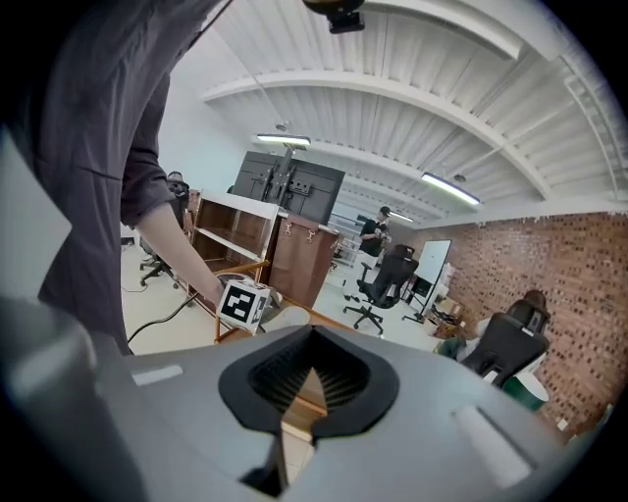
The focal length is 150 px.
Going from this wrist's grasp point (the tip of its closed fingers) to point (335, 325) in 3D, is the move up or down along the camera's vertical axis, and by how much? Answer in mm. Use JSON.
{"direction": "down", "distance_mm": 302}

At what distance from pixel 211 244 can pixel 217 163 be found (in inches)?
101.17

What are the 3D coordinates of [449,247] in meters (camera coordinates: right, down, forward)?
(2.507, -0.068, 2.188)

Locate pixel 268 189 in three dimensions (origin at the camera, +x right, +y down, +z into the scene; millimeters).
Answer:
(-465, -620, 1392)

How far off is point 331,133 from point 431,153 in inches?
72.07

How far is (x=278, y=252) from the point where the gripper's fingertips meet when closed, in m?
0.694

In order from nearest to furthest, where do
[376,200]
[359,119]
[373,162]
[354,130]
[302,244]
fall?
[302,244] → [359,119] → [354,130] → [373,162] → [376,200]

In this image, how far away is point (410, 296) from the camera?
3.228 metres

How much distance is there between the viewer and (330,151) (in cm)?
279.4

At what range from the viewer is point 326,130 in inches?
91.65

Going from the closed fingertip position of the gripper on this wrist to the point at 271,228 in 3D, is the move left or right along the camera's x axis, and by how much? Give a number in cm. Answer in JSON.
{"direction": "left", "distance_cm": 21.8}

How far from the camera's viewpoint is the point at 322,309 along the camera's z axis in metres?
2.036

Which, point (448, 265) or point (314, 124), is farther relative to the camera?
point (448, 265)

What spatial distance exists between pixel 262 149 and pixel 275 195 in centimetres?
311.5

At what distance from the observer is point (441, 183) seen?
1.929 meters

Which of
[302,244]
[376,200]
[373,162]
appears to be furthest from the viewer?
[376,200]

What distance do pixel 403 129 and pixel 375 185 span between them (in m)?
2.319

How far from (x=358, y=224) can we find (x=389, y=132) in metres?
2.818

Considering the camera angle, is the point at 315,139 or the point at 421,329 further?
the point at 315,139

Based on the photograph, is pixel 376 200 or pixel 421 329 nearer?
pixel 421 329

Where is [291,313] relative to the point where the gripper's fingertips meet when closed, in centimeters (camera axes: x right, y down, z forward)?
(-9.0, 21.1, 49.2)

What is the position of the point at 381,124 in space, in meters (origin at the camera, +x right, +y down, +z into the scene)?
(1.000, -1.917, 1.711)

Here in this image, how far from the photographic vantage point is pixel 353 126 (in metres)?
2.003

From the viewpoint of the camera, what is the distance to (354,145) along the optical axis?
2.549m

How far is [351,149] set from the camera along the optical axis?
2693 millimetres

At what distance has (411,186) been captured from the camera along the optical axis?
3222 mm

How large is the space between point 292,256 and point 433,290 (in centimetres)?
277.8
